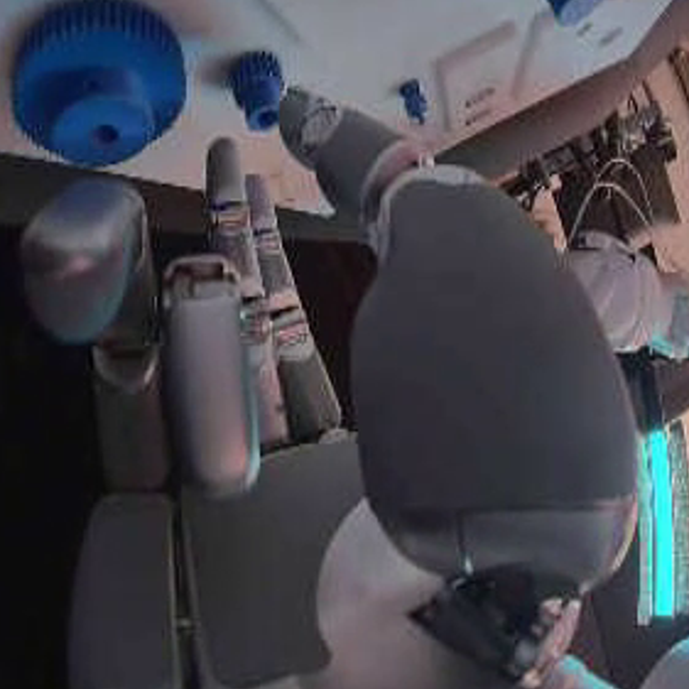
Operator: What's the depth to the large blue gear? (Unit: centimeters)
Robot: 6.6
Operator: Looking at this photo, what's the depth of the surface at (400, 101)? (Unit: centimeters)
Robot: 18.4
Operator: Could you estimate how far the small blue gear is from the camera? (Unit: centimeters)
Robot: 10.8
